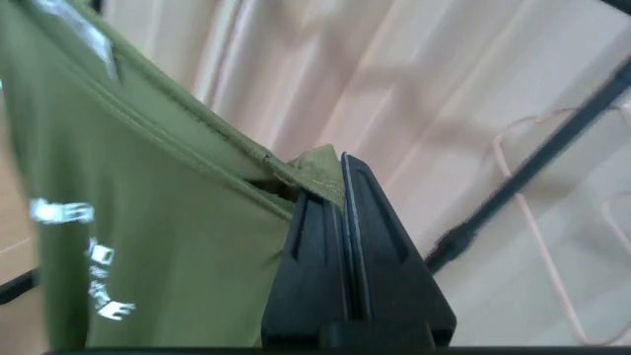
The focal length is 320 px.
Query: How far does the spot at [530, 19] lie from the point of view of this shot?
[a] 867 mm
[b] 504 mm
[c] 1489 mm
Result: b
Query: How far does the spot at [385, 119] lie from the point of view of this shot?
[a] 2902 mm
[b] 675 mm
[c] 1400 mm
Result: b
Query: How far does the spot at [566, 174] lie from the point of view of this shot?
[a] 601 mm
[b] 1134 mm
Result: a
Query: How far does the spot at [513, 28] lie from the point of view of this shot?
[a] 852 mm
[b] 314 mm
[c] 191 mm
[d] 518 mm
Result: d
